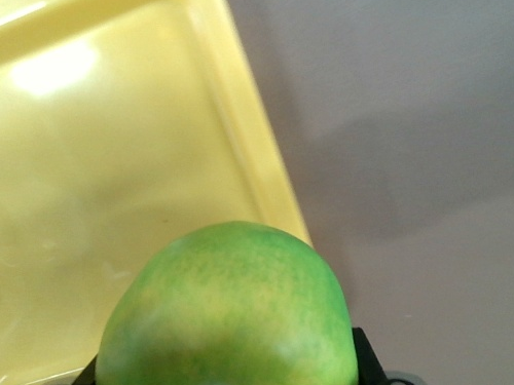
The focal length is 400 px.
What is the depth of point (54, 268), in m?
0.274
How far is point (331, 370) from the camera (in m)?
0.109
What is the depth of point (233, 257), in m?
0.120
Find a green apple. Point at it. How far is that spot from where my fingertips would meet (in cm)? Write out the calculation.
Where the fingertips would meet: pixel (239, 340), depth ≈ 16.4 cm
Green apple: pixel (229, 344), depth ≈ 10.5 cm
Ahead = object depth − fingertip depth = 10.5 − 16.4 = -5.9 cm
Right of the fingertips ≈ 0.1 cm
Down from the fingertips ≈ -2.0 cm
Straight-line distance = √(ahead² + right² + down²) = √((-5.9)² + 0.1² + (-2.0)²) = 6.2 cm
